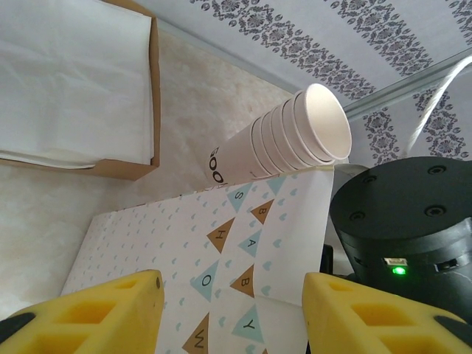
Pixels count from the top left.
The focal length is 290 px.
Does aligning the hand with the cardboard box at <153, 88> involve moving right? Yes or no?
no

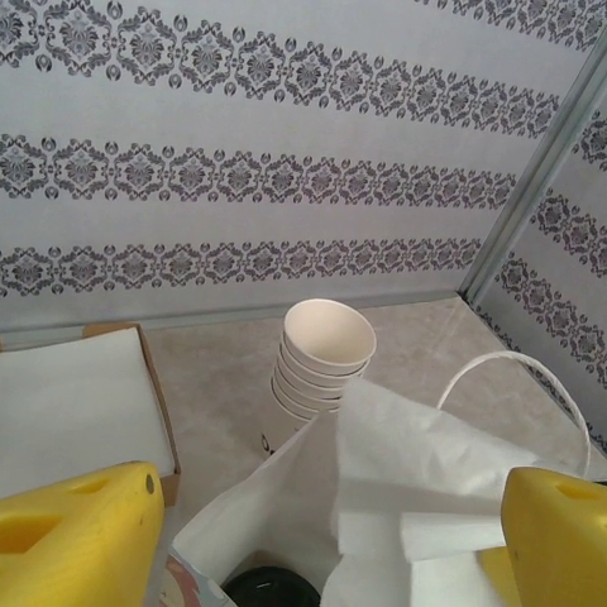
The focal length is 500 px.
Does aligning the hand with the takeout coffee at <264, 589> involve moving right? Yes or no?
no

